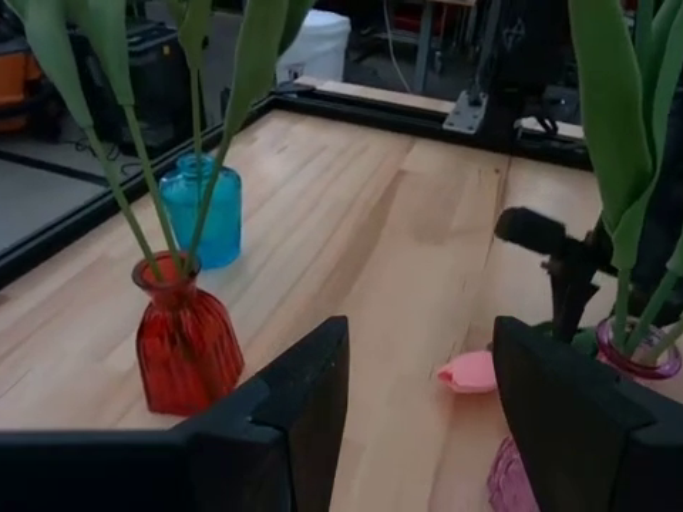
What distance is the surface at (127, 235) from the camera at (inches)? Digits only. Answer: 19.3
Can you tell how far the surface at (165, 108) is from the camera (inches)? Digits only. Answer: 92.0
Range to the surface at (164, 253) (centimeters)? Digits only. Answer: 29.0
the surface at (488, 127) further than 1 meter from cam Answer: No
